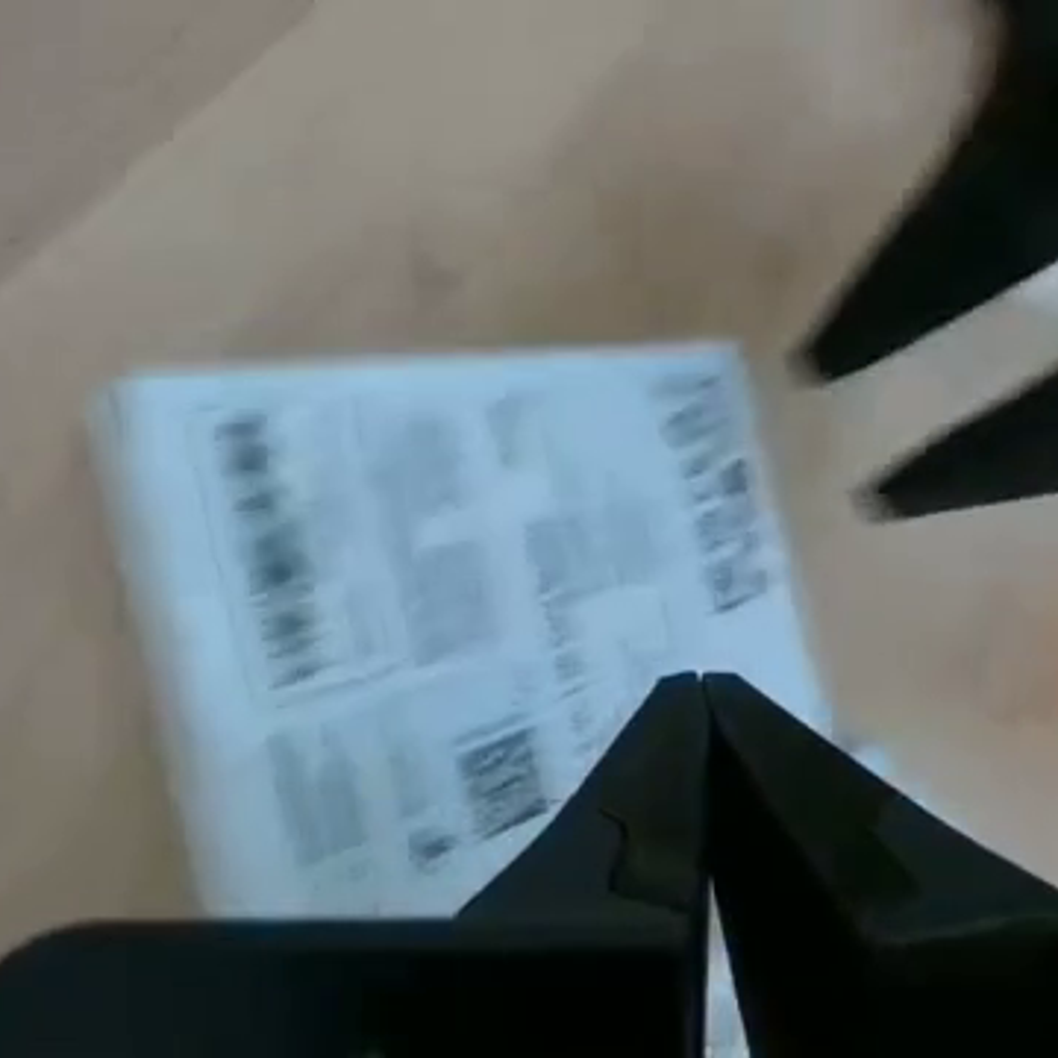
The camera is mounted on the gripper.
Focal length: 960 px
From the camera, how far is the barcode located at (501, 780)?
14.1 centimeters
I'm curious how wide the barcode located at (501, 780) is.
1.2 centimeters
